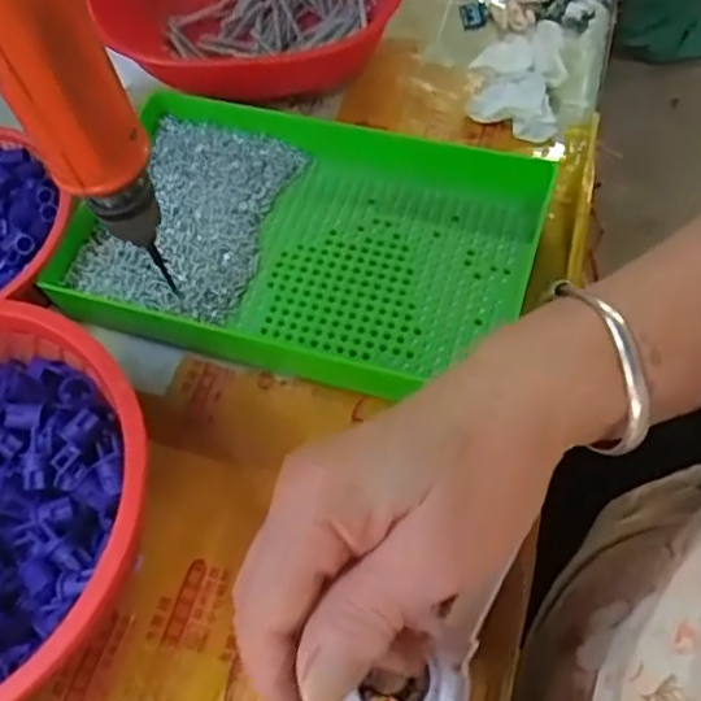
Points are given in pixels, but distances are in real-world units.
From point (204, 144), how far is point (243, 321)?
0.390 feet

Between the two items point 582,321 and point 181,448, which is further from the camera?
point 181,448

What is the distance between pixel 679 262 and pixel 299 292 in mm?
192

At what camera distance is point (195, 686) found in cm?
31.7

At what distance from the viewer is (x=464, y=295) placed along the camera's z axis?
392 millimetres

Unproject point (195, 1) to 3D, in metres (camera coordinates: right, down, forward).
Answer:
(-0.106, -0.237, 0.507)

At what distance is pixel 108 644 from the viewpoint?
32.7 cm

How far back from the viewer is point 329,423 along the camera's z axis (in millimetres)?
370

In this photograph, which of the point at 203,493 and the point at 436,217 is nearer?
the point at 203,493

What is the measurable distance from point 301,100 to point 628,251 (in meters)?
1.029

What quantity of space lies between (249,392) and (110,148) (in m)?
0.171

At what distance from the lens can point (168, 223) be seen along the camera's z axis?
41.0 cm

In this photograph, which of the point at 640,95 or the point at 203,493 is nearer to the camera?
the point at 203,493

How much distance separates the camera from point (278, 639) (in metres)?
0.223

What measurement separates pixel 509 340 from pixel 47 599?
0.209 metres

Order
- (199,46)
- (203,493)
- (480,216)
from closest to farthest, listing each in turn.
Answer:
(203,493), (480,216), (199,46)

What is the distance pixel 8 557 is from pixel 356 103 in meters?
0.329

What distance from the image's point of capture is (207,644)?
0.325 m

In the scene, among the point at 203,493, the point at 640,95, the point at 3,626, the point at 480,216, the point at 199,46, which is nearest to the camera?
the point at 3,626

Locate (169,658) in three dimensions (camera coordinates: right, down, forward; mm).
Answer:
(-78, 133, 322)

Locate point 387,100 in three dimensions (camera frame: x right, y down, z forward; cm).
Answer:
(2.4, -16.1, 48.0)

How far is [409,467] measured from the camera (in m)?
0.221

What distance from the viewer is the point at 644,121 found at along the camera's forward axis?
1.367m
